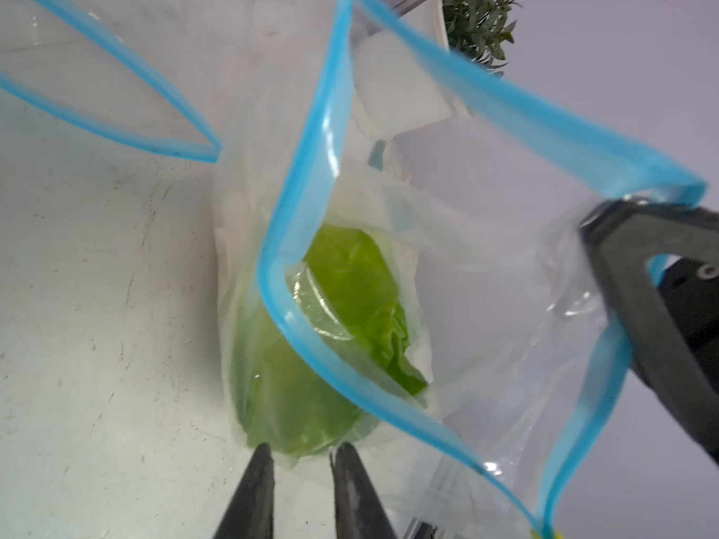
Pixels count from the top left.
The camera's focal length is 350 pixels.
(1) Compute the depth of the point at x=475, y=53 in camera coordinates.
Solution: Roughly 466 mm.
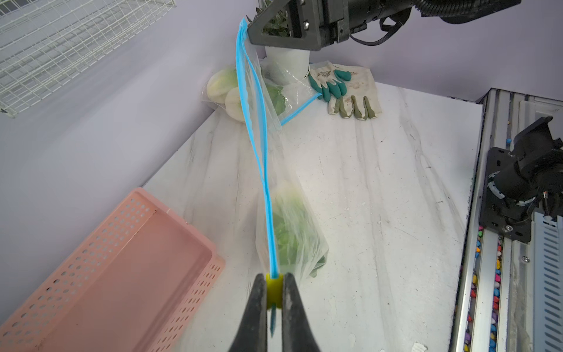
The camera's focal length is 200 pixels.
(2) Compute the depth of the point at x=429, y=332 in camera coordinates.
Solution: Roughly 315 mm.
